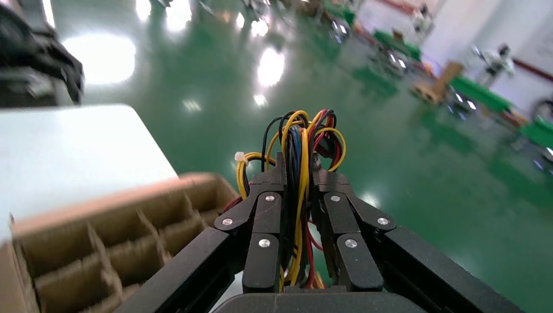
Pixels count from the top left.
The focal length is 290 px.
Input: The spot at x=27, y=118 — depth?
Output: about 981 mm
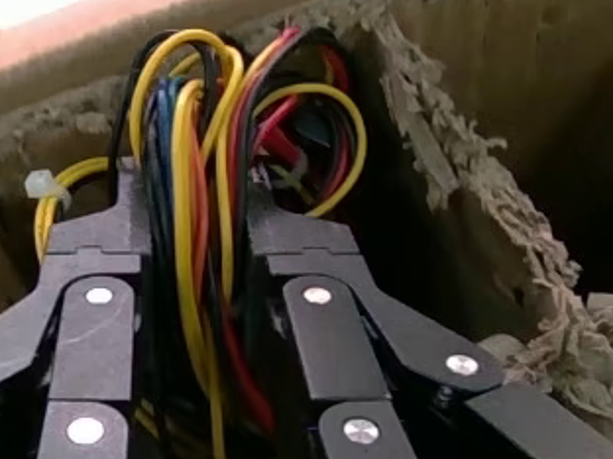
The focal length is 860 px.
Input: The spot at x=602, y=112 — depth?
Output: about 238 mm
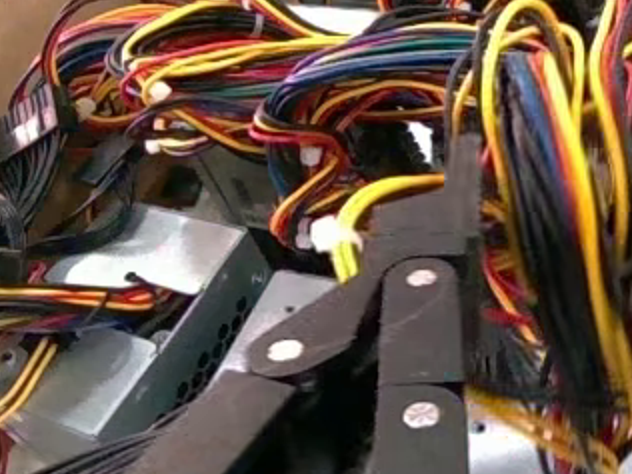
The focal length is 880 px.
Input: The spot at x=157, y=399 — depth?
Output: about 296 mm
